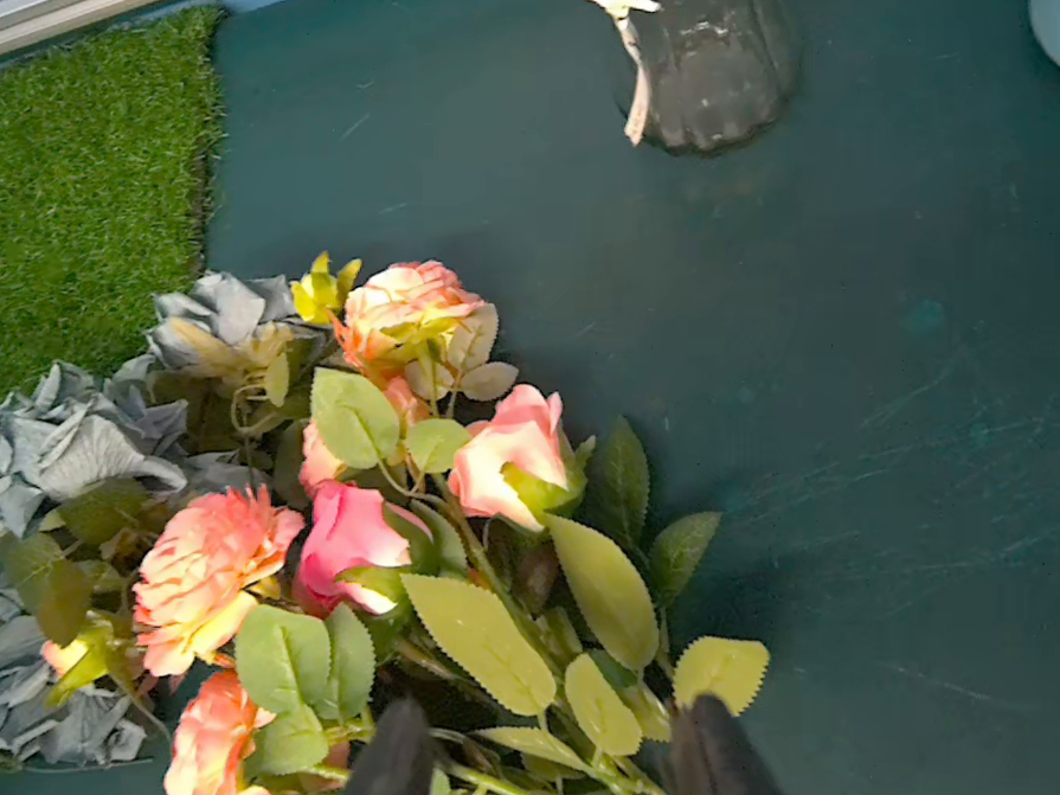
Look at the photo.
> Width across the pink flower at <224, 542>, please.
About 4.7 cm.
